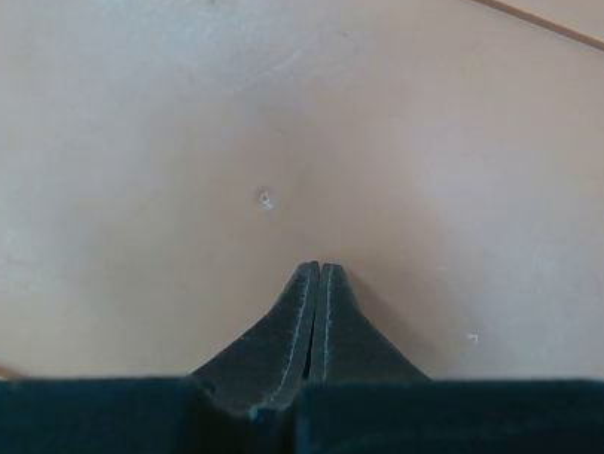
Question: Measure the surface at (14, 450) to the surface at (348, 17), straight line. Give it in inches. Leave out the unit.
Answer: 5.0

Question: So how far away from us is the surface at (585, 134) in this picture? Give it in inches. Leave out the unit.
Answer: 5.4

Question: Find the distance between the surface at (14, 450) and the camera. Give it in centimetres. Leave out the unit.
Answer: 3.3

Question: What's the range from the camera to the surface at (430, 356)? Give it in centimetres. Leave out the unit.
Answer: 14.8

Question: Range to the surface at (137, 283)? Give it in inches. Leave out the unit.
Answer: 6.0

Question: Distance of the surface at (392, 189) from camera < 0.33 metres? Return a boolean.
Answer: true

